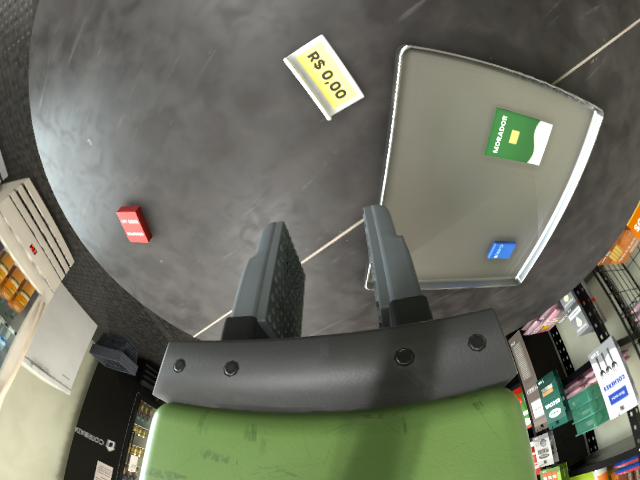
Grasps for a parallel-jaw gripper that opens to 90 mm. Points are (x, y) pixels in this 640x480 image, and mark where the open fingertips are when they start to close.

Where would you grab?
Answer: [[487, 236], [513, 257]]

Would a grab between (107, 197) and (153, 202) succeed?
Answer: No

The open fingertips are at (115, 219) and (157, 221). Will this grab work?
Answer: Yes

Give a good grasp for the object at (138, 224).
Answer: [[124, 197], [148, 245]]

